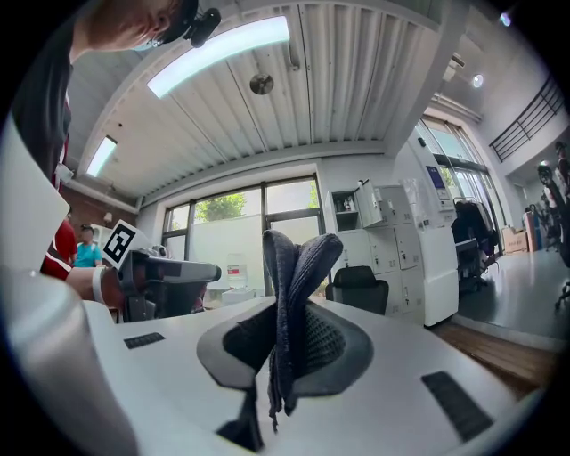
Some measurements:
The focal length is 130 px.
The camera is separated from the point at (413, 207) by 121.4 cm.
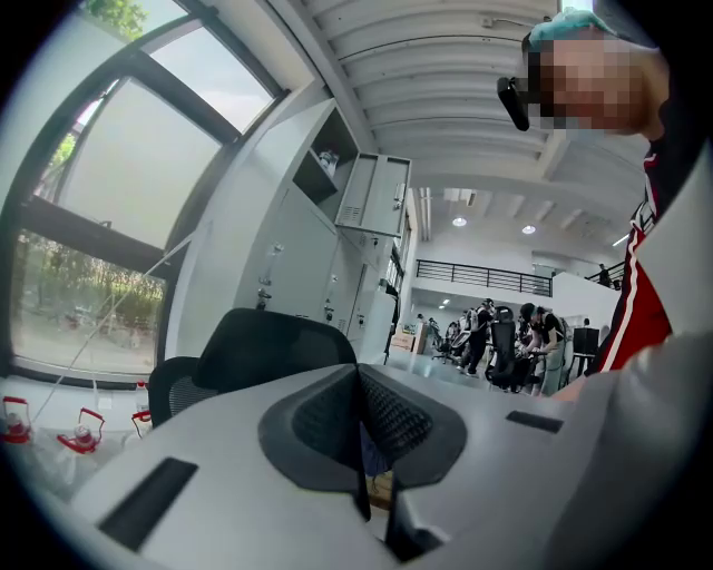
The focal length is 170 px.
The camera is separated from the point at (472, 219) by 536.0 cm.
